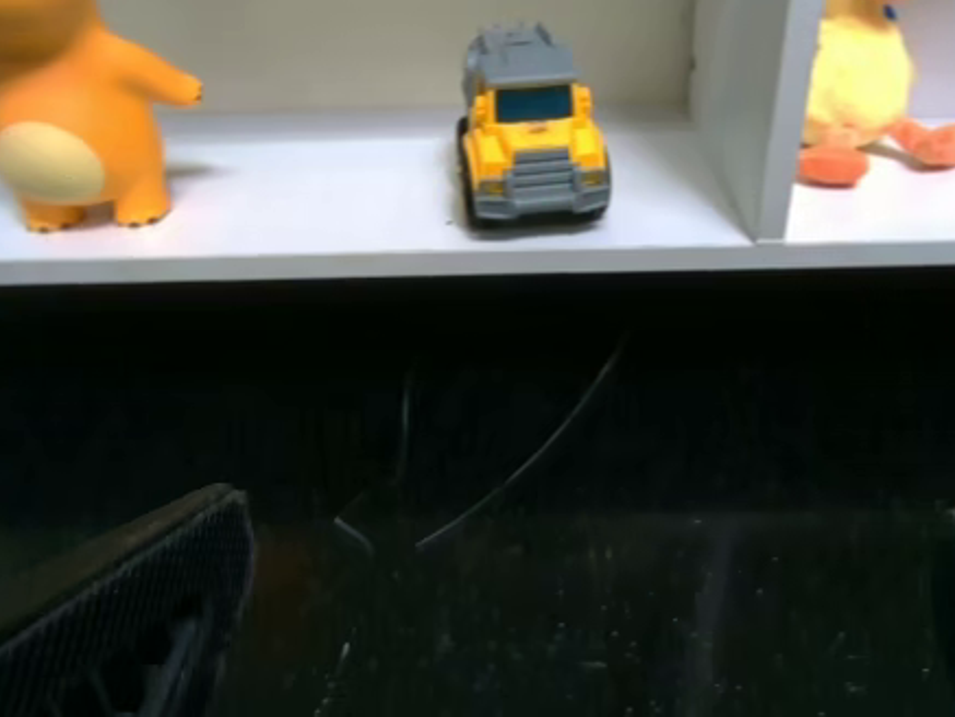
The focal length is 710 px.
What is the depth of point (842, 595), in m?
0.259
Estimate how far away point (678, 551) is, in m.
0.277
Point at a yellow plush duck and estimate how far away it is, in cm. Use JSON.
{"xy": [862, 75], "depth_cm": 33.4}
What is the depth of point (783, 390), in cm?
36.0
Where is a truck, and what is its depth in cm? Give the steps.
Location: (532, 147)
Edges: (526, 27), (538, 217)
Apparent size = √((538 − 526)² + (217 − 27)²) = 190 px
Physical size ≈ 8.3 cm
Depth = focal length × physical size ÷ apparent size = 710 × 8.3 ÷ 190 = 31.0 cm
